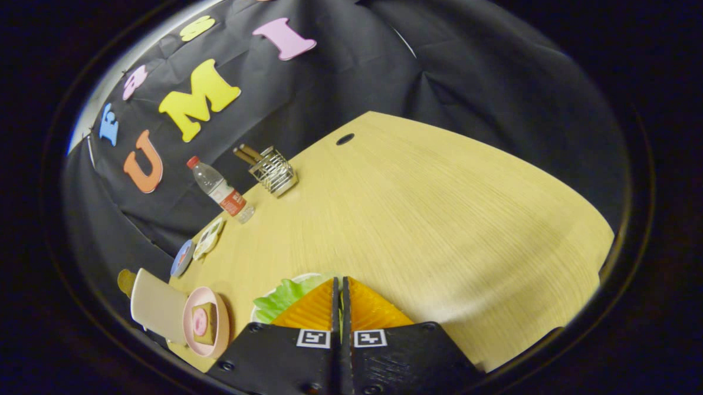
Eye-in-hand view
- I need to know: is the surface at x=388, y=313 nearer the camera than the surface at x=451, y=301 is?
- Yes
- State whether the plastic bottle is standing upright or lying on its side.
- Standing upright
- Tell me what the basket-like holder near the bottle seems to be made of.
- Metal wire
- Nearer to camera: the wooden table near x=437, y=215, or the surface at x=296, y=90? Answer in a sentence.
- The wooden table near x=437, y=215 is nearer.
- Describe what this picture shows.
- A wide-angle view past a black gripper shows a light wood-look table with a bottle, a wire holder, dishes and food-like items, in front of a black cloth backdrop decorated with colourful letters.
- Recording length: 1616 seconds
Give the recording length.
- 1616 seconds
